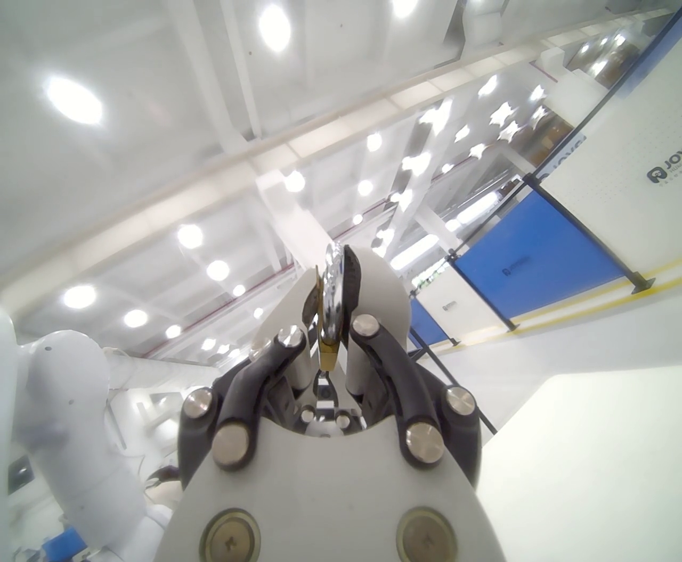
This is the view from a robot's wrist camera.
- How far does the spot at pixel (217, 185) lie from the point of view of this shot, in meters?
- 3.020 m
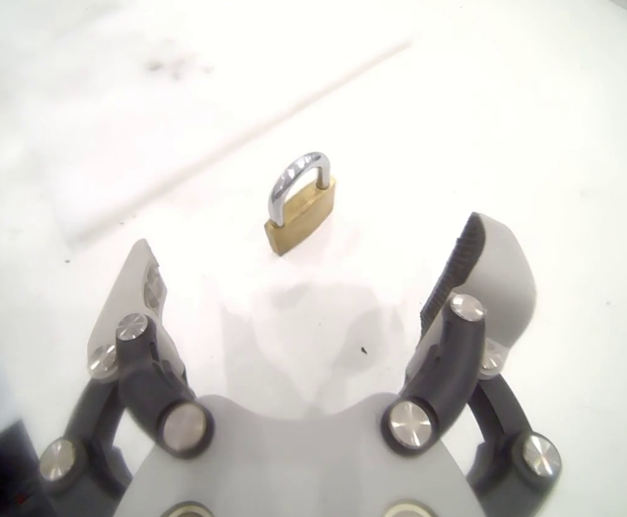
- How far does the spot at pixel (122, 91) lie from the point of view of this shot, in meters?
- 0.214 m
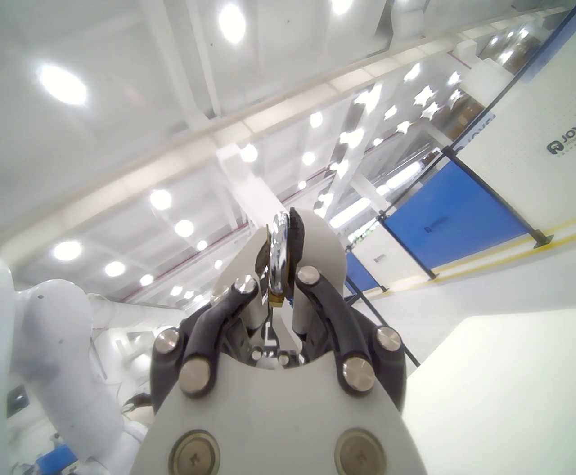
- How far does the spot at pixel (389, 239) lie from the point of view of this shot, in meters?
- 3.203 m
